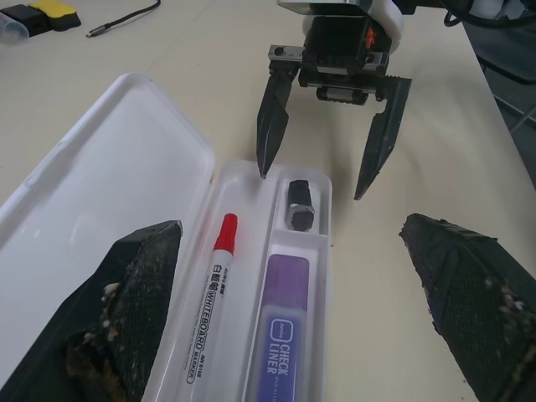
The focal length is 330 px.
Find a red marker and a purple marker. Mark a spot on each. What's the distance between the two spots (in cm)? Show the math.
Red marker: pixel (193, 385), depth ≈ 16.2 cm
Purple marker: pixel (280, 343), depth ≈ 17.2 cm
Difference in the image plane ≈ 4.7 cm
Depth difference = 17.2 - 16.2 = 1.0 cm
Straight-line distance = √(difference in the image plane² + depth difference²) = √(4.7² + 1.0²) = 4.8 cm
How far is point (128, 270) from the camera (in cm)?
6.8
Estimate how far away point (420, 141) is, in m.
0.307
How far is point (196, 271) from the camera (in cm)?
20.5
